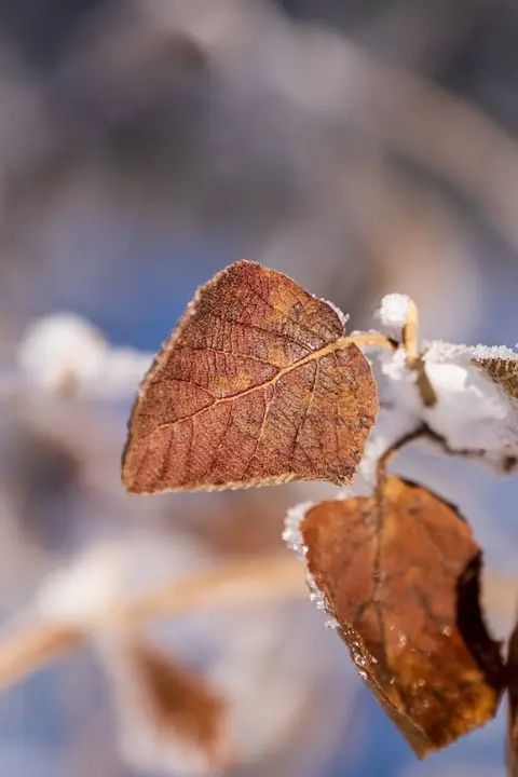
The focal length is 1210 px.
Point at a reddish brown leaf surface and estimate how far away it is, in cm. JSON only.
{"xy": [409, 607], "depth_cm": 18.6}
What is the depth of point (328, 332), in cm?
17.1
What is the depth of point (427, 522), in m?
0.192
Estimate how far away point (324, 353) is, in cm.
17.0
